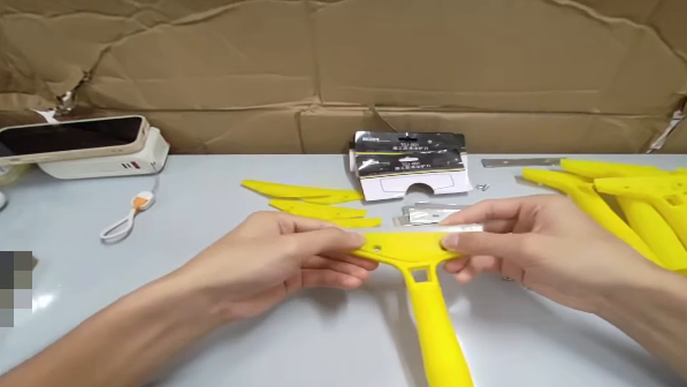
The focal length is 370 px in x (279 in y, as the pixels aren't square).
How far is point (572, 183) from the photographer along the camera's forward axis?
0.373 metres

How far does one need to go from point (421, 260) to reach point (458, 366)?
9.5cm

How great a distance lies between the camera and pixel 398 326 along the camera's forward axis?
25.6 centimetres

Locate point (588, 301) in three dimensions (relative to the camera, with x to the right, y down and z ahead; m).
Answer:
(0.153, 0.086, 0.204)

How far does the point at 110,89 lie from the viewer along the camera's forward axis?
45.0 centimetres

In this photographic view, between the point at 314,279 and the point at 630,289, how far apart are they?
7.78 inches

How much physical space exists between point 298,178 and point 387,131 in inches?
4.84

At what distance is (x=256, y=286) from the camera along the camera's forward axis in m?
0.216

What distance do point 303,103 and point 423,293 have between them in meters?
0.309

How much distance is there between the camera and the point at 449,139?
1.389ft

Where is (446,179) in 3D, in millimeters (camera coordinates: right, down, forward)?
(105, -17, 386)

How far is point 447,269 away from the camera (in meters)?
0.248

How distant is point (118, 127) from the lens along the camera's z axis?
48.2cm

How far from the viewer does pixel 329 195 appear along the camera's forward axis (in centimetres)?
39.3

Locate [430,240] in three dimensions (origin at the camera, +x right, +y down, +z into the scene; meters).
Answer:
(0.061, 0.043, 0.254)

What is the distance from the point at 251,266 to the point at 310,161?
25.4cm

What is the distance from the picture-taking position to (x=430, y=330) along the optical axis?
213 millimetres
